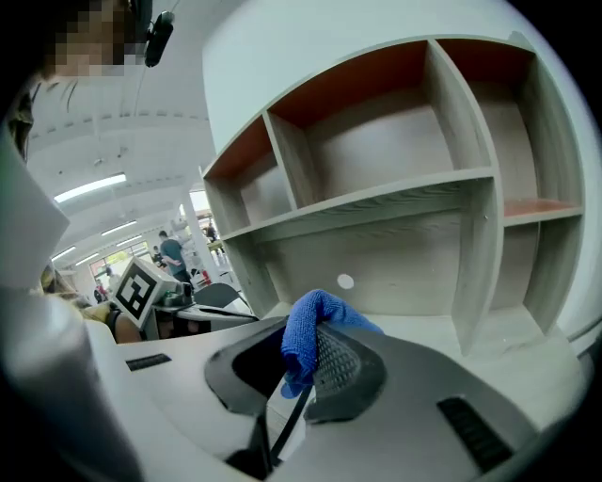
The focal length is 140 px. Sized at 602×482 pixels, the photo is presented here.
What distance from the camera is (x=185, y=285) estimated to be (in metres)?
0.179

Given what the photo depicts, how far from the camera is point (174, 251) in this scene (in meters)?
2.592

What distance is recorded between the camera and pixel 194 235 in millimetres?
3034

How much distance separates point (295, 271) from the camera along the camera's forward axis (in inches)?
19.33

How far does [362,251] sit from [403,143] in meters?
0.264

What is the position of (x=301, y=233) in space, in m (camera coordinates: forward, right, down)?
(0.405, 0.002, -0.026)

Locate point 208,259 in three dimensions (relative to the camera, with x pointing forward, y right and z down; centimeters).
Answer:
(323.6, -234.5, 41.1)

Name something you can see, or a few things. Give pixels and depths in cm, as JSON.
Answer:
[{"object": "cloth", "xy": [306, 331], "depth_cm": 8.0}]

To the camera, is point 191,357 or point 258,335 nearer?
point 191,357

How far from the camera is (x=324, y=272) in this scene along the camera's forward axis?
429 millimetres

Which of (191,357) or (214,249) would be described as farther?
(214,249)

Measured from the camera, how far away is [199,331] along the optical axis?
13.5 centimetres

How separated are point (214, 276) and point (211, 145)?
297.4 centimetres

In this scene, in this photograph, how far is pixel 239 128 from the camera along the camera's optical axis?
0.397 m

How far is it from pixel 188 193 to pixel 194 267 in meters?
1.992

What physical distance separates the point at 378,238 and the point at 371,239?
0.059 ft

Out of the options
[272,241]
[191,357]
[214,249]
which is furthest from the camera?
[214,249]

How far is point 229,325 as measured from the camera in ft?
0.496
